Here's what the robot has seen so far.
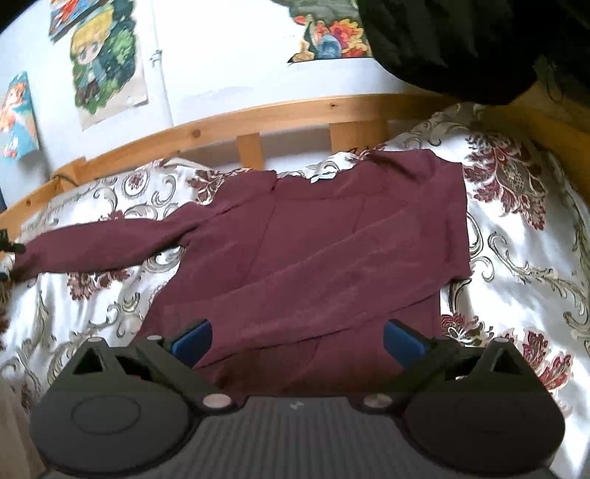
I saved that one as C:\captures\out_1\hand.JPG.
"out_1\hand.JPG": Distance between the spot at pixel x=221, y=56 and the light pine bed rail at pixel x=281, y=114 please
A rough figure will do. Approximately 22 centimeters.
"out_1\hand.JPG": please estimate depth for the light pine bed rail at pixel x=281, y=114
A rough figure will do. Approximately 49 centimeters.
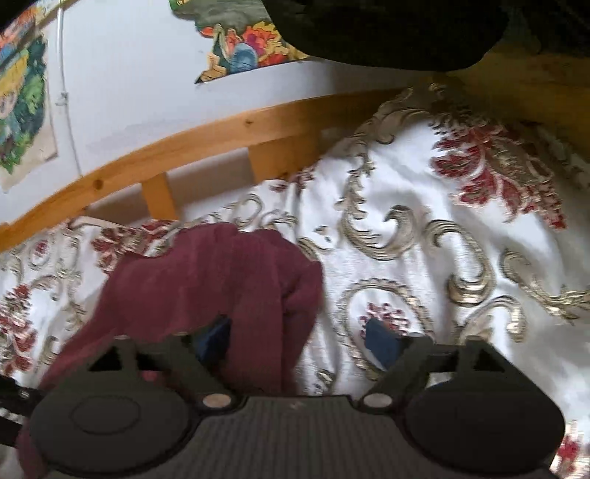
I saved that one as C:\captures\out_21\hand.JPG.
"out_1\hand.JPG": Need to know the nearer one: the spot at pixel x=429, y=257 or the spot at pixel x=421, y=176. The spot at pixel x=429, y=257.
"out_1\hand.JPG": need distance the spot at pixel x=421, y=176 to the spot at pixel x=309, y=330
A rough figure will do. Approximately 26 centimeters.
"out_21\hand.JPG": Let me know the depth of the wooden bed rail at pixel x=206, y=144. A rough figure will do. Approximately 39 centimeters.
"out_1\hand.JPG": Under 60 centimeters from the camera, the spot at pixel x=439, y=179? Yes.
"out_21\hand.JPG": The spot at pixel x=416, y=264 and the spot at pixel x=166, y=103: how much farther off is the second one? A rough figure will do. Approximately 21 centimeters.
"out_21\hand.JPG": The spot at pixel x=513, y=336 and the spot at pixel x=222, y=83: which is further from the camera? The spot at pixel x=222, y=83.
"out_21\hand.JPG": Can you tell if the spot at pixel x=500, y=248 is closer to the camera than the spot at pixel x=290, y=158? Yes.
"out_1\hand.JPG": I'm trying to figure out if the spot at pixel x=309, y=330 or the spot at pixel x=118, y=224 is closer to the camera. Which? The spot at pixel x=309, y=330.
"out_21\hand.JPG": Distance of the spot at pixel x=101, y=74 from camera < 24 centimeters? No.
